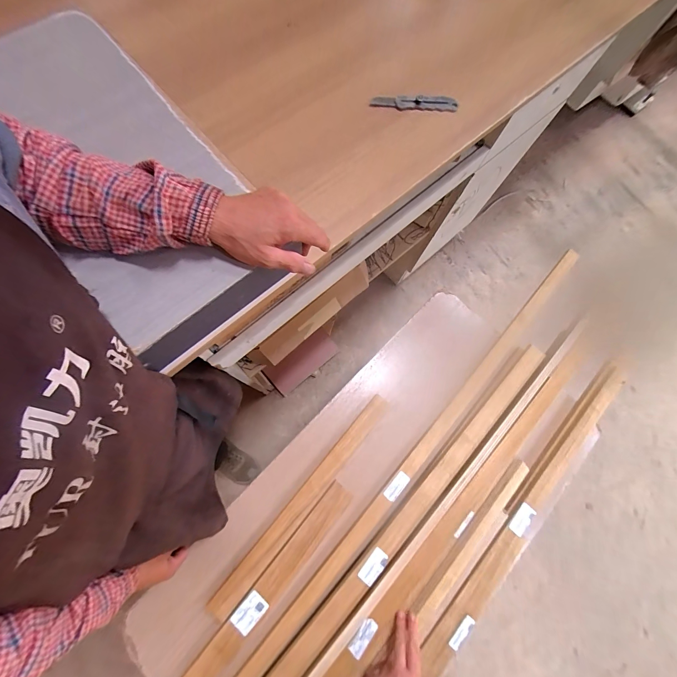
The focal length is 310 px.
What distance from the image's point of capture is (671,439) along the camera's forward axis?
47.09 inches

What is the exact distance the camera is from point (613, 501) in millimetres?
1141

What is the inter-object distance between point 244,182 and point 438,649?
0.82 m

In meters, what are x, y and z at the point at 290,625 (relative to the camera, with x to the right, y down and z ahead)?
(-0.084, 0.505, 0.545)

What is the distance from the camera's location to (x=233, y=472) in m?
1.07

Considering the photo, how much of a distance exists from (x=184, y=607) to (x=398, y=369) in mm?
600

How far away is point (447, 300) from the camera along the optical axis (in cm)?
76.2

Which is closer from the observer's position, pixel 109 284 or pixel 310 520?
pixel 109 284

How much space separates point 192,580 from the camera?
22.34 inches

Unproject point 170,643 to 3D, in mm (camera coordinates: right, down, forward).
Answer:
(-290, 528, 537)

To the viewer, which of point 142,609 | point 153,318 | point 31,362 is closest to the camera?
point 31,362

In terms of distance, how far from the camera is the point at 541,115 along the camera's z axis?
76.1 cm

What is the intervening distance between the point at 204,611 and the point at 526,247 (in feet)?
5.56

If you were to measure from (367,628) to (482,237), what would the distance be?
153.1cm

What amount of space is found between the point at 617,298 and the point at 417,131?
1.35 metres

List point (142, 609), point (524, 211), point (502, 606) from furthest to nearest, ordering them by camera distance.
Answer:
point (524, 211) > point (502, 606) > point (142, 609)

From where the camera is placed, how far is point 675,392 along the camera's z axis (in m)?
1.22

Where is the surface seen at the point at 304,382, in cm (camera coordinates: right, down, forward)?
(-13.7, 17.4, 123.9)

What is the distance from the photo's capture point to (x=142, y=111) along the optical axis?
16.23 inches

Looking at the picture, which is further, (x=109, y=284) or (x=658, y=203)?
(x=658, y=203)

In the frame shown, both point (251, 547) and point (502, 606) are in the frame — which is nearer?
point (251, 547)

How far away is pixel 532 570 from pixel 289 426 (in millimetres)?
992

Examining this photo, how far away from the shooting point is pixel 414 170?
531 millimetres
